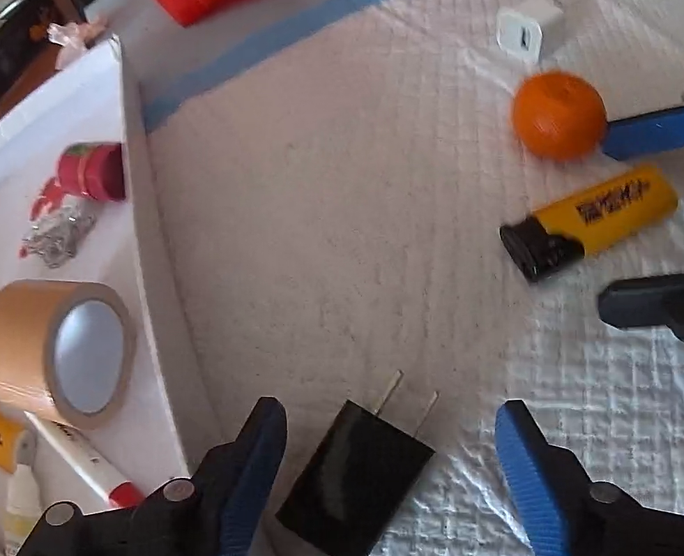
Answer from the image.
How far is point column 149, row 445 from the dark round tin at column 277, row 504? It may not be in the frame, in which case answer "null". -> null
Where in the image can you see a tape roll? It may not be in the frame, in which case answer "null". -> column 54, row 353
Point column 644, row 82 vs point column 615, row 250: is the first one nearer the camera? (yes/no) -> no
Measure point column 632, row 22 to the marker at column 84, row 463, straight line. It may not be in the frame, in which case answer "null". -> approximately 38.0 cm
